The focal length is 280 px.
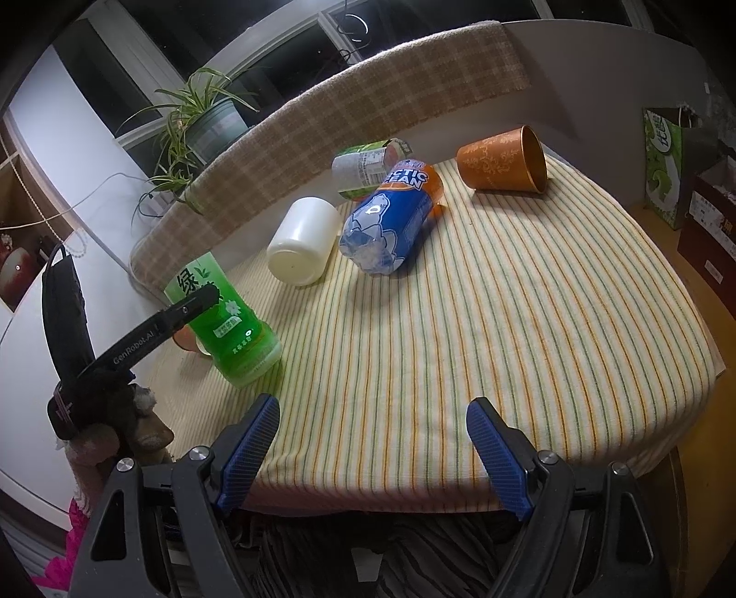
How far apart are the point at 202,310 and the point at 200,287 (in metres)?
0.02

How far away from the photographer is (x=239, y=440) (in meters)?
0.08

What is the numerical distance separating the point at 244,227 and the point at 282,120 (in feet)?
0.75

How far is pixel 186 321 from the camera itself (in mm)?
182

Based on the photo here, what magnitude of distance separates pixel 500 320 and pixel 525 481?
141 millimetres

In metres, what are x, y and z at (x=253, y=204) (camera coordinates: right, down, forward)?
(-0.216, -0.208, 0.463)

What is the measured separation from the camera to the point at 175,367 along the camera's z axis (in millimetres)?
424

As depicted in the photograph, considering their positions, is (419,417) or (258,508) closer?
(419,417)

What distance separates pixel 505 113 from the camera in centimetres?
33.0

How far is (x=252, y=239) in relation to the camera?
52.4 cm

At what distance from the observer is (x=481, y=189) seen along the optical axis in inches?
11.37

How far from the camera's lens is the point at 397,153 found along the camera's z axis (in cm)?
31.9

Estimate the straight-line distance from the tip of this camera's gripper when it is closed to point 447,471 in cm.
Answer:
7.2

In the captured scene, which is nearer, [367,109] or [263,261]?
[367,109]

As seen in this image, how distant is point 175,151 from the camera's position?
34.2 cm

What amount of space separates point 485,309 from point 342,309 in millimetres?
138

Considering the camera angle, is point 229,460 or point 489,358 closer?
point 229,460

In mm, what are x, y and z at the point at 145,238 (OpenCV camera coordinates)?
(-536, -189, 498)

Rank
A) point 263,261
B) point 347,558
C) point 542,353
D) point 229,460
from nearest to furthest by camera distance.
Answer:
1. point 229,460
2. point 542,353
3. point 347,558
4. point 263,261

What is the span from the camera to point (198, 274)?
207mm

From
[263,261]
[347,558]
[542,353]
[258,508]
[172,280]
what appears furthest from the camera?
[263,261]

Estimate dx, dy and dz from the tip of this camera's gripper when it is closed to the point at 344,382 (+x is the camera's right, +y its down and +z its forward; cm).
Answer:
(-2.1, 1.6, 9.3)

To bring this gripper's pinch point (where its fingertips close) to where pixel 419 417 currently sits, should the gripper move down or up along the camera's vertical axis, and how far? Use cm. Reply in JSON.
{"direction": "down", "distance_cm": 2.9}

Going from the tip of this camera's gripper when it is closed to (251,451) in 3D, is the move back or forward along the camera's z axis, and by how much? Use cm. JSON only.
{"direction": "back", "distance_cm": 4.6}

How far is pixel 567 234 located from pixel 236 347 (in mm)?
297

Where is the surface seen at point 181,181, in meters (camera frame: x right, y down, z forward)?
(-0.322, -0.233, 0.362)

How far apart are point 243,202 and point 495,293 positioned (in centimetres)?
46.0
